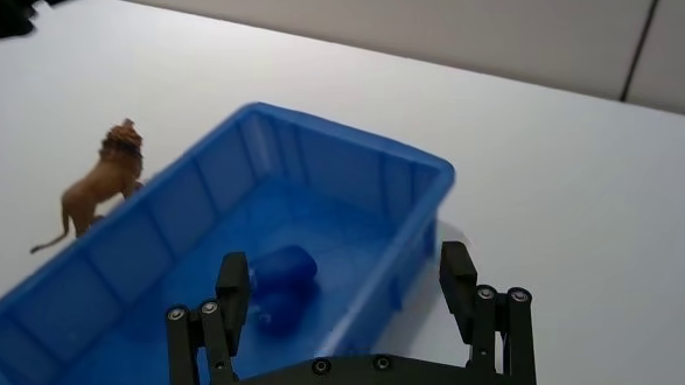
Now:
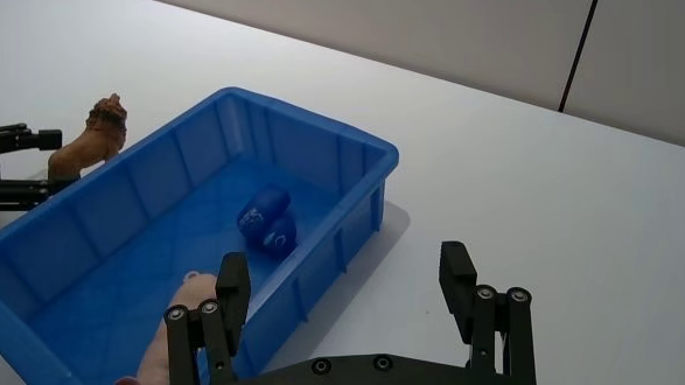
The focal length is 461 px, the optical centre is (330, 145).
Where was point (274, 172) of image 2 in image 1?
[308, 192]
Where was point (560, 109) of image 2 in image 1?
[623, 98]
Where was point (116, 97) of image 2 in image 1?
[129, 123]
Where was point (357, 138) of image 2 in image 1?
[404, 154]
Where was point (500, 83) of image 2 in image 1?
[548, 74]
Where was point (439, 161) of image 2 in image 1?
[491, 169]
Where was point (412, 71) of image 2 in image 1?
[447, 67]
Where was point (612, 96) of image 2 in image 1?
[684, 81]
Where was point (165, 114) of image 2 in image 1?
[183, 133]
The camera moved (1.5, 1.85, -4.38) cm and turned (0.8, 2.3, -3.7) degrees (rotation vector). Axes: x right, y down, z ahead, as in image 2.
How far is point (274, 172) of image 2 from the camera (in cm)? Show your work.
In image 1: (308, 192)
Lens distortion: small
Without the rotation = (308, 192) rotated by (-0.8, -2.3, 3.7) degrees = (286, 197)
Parallax in y = 197 - 172 = 25 px
Pixels from centre = 197 - 145 = 52 px
Depth = (focal length * move down - pixels from centre * move ahead) / parallax = (461 * 1.85 - 52 * (-4.38)) / 25 = (852.85 - (-227.76)) / 25 = 1080.61 / 25 = 43.2 cm
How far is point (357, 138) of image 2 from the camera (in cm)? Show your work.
In image 1: (404, 154)
Lens distortion: small
Without the rotation = (404, 154) rotated by (-0.8, -2.3, 3.7) degrees = (384, 165)
Parallax in x = 384 - 357 = 27 px
Pixels from centre = 384 - 330 = 54 px
Depth = (focal length * move right - pixels from centre * move ahead) / parallax = (461 * 1.5 - 54 * (-4.38)) / 27 = (691.5 - (-236.52)) / 27 = 928.02 / 27 = 34.4 cm
